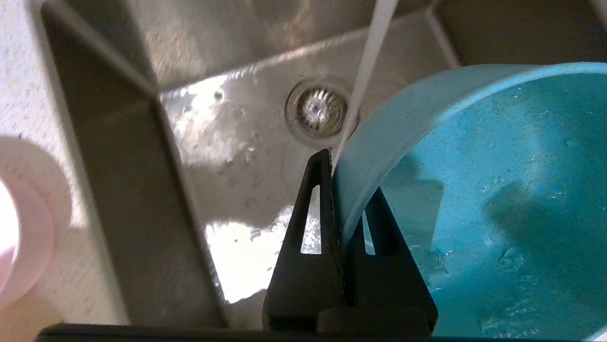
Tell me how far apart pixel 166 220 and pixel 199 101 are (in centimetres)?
20.1

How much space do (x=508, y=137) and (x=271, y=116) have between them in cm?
38.2

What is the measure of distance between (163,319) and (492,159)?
0.955 feet

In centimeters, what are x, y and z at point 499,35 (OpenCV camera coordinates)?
(25.6, -18.6, 40.8)

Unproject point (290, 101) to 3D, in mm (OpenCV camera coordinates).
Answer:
(-22, -117, 489)

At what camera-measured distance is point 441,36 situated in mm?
509

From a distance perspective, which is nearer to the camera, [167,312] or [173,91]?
[167,312]

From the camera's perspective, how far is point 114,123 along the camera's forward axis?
0.322 meters

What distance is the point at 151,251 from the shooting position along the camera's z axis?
307mm

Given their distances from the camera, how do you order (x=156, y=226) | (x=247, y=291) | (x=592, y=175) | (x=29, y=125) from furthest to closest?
1. (x=247, y=291)
2. (x=156, y=226)
3. (x=29, y=125)
4. (x=592, y=175)

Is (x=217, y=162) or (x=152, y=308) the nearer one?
(x=152, y=308)

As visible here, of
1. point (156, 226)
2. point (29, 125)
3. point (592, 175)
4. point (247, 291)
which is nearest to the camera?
point (592, 175)

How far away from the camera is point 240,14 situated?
1.222 feet

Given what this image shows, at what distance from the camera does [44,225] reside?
8.55 inches

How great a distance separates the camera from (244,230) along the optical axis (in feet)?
1.499

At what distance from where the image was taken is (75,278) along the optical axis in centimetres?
22.8

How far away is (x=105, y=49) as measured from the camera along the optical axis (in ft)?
1.125

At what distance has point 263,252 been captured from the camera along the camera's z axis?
0.454 meters

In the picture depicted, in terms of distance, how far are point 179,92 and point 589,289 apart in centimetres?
49.7

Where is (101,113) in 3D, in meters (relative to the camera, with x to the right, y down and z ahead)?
(-0.200, -0.062, 0.304)

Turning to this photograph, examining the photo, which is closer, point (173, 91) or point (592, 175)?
point (592, 175)

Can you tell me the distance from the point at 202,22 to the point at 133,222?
23.8 cm

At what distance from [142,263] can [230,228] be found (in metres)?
0.179
